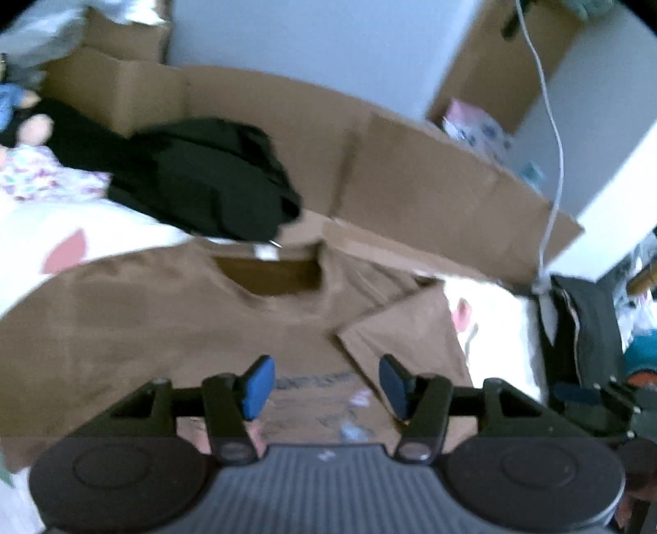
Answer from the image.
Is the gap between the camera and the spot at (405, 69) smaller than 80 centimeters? yes
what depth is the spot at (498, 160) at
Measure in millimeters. about 656 millimeters
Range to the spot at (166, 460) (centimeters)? about 5.3 centimeters
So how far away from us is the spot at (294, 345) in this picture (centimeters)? about 36.3 centimeters
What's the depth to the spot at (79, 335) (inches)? about 10.3 inches
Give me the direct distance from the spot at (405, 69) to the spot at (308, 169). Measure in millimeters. about 229 millimeters
